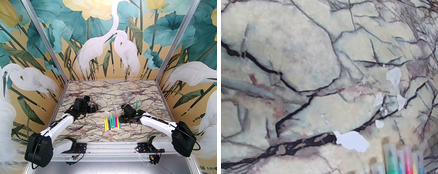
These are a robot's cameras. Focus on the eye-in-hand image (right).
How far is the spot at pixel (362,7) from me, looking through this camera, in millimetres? 289 mm
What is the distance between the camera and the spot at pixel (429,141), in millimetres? 327 mm
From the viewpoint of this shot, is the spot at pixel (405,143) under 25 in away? Yes
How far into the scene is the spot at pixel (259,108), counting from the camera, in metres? 0.185 m
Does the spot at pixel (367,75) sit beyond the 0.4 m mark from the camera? No
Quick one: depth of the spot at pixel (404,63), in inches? 12.6 in
